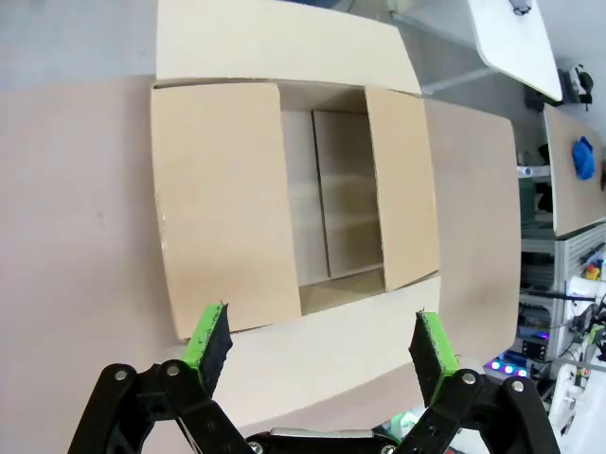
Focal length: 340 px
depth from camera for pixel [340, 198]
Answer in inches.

I'd say 21.2 inches.

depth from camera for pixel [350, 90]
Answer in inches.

I'd say 18.1 inches.

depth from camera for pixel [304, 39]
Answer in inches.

I'd say 16.1 inches.

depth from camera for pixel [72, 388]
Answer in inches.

I'd say 13.5 inches.

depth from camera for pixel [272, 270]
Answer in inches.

I'd say 15.2 inches.

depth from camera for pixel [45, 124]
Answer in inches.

I'd say 12.9 inches.

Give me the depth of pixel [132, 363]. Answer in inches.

Depth: 15.4 inches.

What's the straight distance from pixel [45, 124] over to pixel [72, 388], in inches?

Straight line: 13.3 inches.

